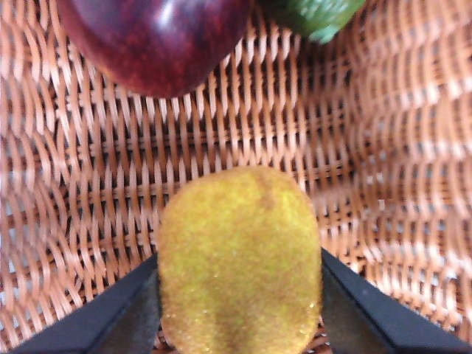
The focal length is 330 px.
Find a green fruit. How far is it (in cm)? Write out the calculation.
Pixel: (238, 241)
Opposite edges: (159, 263), (320, 259)
Size in pixels = √((320 - 159)² + (263 - 259)²) = 161 px
True size ≈ 4.7 cm
Depth = focal length × true size / size in pixels = 330 × 4.7 / 161 = 9.6 cm
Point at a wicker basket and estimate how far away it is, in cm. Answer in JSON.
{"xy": [363, 114], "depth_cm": 14.6}
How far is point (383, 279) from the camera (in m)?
0.148
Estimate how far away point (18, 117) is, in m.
0.130
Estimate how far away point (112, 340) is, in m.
0.079
